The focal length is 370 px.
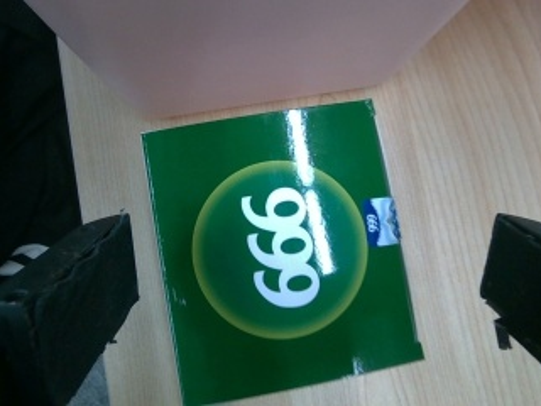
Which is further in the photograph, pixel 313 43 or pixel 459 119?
pixel 459 119

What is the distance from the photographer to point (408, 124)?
0.195 metres

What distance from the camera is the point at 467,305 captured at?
7.44 inches

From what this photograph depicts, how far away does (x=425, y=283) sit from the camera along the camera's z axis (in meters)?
0.188

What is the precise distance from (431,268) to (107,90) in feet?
0.619

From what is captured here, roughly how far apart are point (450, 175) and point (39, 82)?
23.8 centimetres

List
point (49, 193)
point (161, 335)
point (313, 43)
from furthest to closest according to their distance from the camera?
1. point (49, 193)
2. point (161, 335)
3. point (313, 43)

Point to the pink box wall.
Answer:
[256,43]

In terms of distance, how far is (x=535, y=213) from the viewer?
0.196 meters

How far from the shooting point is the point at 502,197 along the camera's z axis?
195 millimetres

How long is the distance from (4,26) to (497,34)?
26.3cm

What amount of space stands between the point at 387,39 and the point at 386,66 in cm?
3.0

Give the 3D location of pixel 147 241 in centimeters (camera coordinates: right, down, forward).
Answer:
(-5.9, 1.8, 17.8)

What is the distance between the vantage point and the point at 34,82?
0.212 metres

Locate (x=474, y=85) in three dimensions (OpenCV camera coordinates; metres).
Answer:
(0.113, -0.065, 0.200)

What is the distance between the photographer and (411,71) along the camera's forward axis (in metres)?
0.198

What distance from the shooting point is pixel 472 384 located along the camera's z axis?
186 millimetres

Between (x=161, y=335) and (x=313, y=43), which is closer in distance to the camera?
(x=313, y=43)
